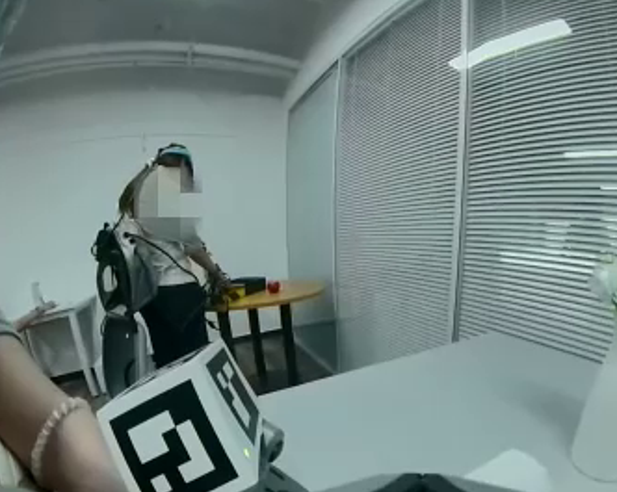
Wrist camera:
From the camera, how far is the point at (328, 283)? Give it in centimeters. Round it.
220 centimeters.
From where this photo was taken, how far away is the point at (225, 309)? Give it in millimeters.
1601 millimeters.
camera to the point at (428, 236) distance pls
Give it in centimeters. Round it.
119 centimeters.
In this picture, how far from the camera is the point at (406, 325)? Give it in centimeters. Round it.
133 centimeters.
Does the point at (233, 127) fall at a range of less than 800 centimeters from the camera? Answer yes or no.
Yes.
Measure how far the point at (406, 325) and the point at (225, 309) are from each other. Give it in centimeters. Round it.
98 centimeters.
